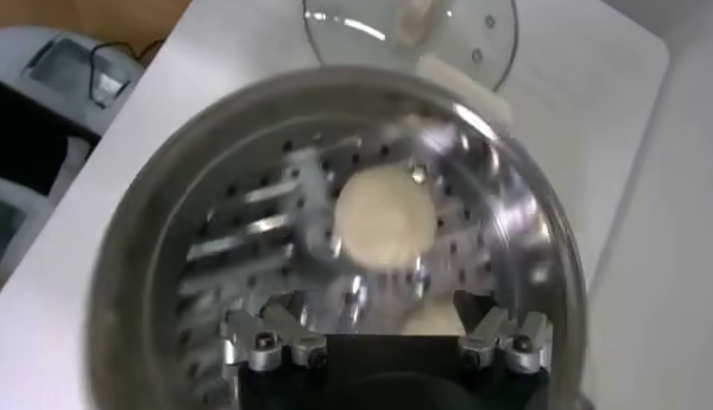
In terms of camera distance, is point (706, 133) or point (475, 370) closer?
point (475, 370)

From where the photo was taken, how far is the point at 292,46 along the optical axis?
48.1cm

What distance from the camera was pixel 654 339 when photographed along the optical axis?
0.480 m

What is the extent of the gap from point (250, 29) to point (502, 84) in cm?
32.9

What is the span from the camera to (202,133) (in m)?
0.229

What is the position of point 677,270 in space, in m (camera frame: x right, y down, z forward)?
(0.382, 0.078, 0.457)

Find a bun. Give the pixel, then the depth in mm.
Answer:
(383,219), 267 mm

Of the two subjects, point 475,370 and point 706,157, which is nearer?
point 475,370

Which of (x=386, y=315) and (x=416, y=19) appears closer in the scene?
(x=386, y=315)

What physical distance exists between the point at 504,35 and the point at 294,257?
0.432m

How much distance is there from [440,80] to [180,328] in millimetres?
256

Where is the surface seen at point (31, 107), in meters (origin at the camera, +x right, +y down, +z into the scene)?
(-0.640, -0.191, 0.780)

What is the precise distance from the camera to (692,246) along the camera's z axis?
44.3 cm

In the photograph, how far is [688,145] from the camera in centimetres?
48.1

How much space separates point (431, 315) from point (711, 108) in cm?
46.9

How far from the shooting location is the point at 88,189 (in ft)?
1.385

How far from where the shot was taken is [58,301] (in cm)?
40.1

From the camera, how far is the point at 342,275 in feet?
0.977
